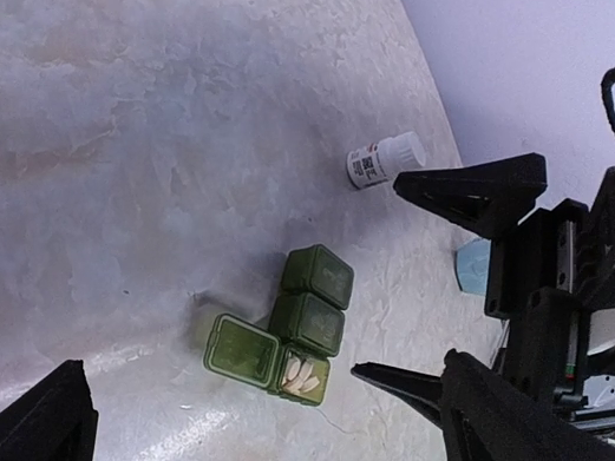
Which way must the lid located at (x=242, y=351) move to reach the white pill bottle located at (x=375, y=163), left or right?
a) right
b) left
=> a) right
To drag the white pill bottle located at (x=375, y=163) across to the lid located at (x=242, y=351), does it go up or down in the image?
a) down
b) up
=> a) down
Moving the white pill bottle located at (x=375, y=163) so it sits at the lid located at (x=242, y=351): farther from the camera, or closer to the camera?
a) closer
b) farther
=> a) closer
